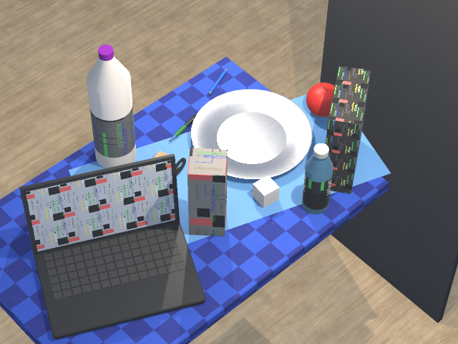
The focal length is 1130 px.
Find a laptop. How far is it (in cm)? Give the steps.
Pixel: (110, 246)
Endpoints: (96, 171), (129, 321)
Apparent span = sqrt((129 - 96)^2 + (321 - 171)^2) = 154 px
True span: about 29.4 cm
Distance from the camera = focal length * true span / apparent span = 1130 * 29.4 / 154 = 215.7 cm
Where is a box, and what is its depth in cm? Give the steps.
Pixel: (207, 191)
Endpoints: (187, 191), (226, 192)
Apparent span = sqrt((226 - 187)^2 + (192 - 191)^2) = 39 px
True span: about 7.5 cm
Distance from the camera = focal length * true span / apparent span = 1130 * 7.5 / 39 = 217.3 cm
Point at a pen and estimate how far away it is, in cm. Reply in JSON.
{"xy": [183, 127], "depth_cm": 247.7}
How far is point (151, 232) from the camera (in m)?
2.286
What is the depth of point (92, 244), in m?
2.264
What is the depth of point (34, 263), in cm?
225.0
